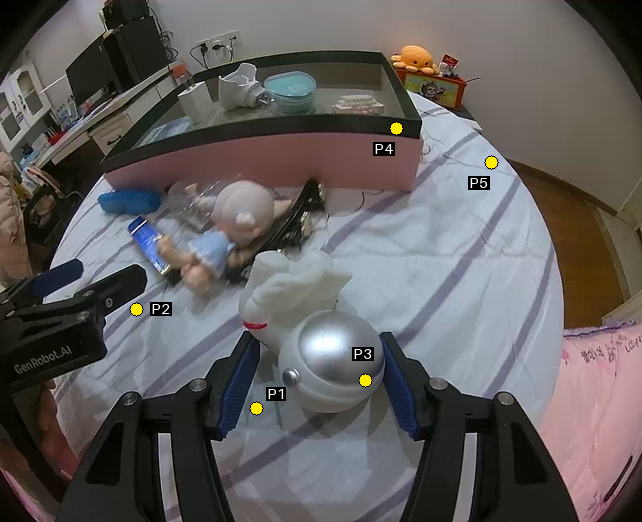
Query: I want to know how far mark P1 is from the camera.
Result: about 10.8 cm
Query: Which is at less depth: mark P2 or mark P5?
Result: mark P2
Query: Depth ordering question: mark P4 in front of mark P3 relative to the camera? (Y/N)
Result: N
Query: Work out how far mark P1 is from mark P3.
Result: about 6.0 cm
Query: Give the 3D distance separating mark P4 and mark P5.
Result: about 13.8 cm
